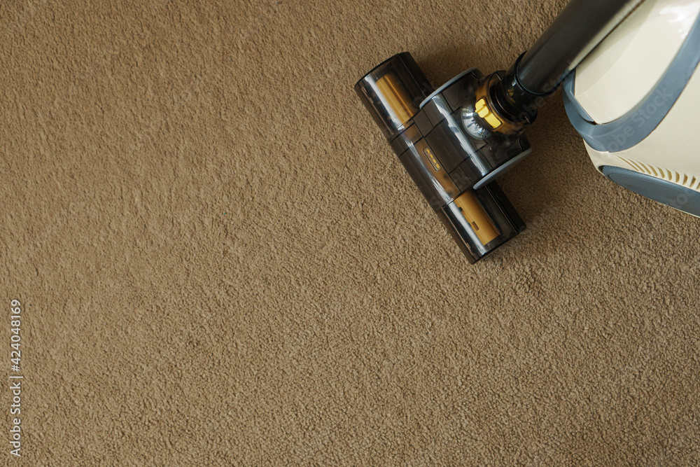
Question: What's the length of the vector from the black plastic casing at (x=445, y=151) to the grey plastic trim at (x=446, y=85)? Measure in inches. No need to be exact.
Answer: Close to 3 in.

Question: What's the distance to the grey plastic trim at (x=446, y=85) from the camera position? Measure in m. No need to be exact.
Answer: Maybe 0.76 m.

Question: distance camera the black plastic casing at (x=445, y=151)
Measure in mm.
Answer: It's about 767 mm away.

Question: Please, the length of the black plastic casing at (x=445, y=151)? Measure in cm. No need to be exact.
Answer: Looks like 26 cm.

